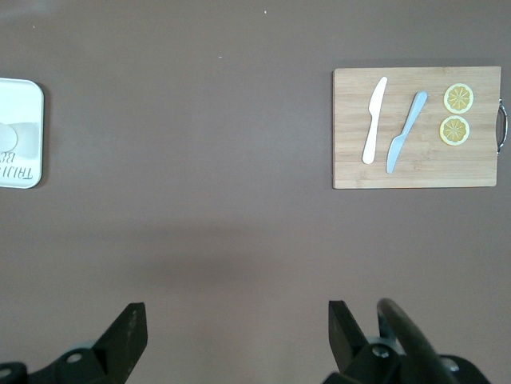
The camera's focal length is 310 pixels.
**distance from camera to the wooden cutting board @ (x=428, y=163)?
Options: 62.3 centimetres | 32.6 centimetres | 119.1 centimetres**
62.3 centimetres

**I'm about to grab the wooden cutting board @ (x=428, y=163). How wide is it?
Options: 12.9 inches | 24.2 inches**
12.9 inches

